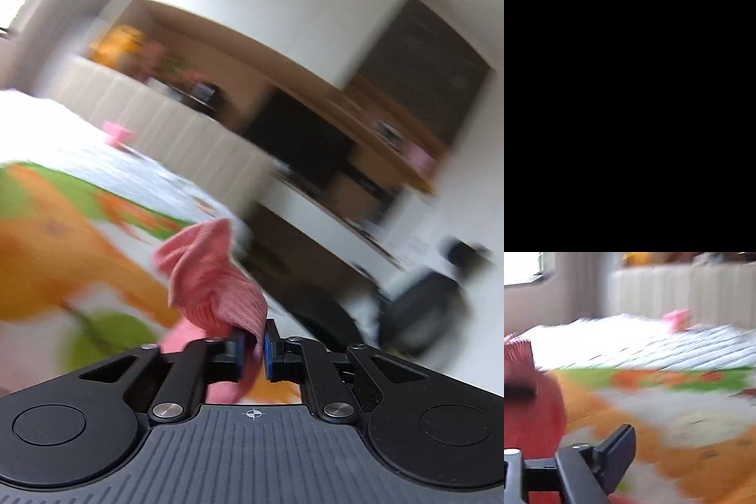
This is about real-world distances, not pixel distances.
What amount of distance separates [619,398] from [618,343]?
2.307 feet

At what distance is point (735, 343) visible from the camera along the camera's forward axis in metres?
1.105

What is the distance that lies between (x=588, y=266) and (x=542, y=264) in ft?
1.385

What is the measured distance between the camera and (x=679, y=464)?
41.7 centimetres

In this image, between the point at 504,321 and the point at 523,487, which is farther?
the point at 504,321

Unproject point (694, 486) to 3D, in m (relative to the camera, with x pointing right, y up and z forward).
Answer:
(0.077, -0.137, 0.387)

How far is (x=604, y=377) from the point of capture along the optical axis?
64.6 centimetres

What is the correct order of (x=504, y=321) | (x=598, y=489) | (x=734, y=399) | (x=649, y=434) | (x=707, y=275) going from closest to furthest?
(x=598, y=489) < (x=649, y=434) < (x=734, y=399) < (x=707, y=275) < (x=504, y=321)

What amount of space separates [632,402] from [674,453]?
13.6cm

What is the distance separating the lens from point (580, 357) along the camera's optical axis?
106.2 centimetres

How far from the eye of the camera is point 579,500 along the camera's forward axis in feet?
0.233

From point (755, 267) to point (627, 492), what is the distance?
1297 millimetres

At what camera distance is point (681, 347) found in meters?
1.134

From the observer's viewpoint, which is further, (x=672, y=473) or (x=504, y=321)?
(x=504, y=321)

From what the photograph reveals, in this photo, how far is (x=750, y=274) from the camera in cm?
137.7

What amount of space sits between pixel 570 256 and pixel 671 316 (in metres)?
1.582

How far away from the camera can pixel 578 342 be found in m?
1.274

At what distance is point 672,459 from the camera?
0.427 metres

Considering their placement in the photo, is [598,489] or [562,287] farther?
[562,287]

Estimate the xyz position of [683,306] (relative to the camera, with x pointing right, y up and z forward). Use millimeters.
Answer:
(285, 386, 1701)

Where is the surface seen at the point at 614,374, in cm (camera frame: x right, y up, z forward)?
(-3.1, 0.7, 66.9)

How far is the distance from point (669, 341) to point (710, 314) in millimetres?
481

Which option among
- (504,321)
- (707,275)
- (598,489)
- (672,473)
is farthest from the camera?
(504,321)
